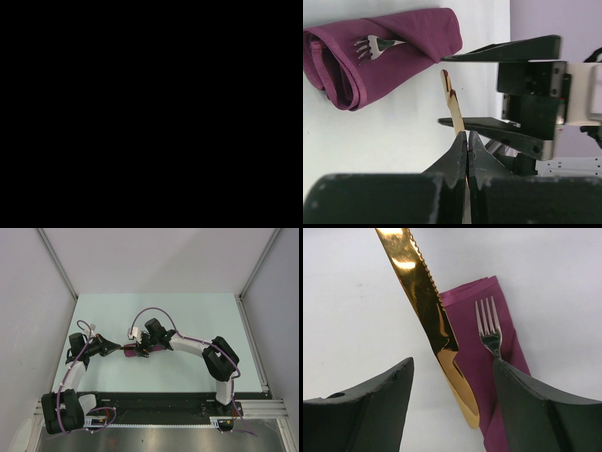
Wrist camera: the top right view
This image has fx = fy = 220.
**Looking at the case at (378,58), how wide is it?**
84 mm

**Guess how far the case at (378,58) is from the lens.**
254 mm

